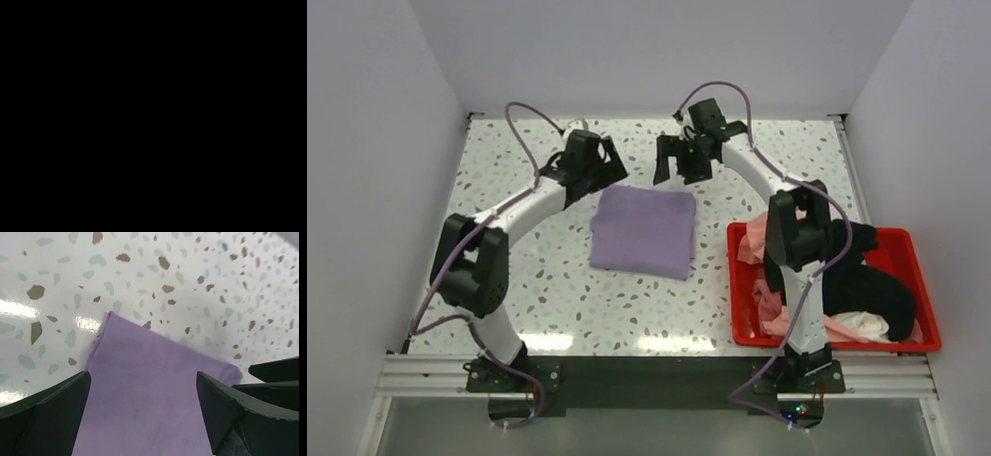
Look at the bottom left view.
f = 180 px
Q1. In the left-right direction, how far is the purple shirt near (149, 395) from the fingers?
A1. right: 0.5 centimetres

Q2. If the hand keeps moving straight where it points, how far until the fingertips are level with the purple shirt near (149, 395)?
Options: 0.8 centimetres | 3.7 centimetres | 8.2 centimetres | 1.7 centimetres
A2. 3.7 centimetres

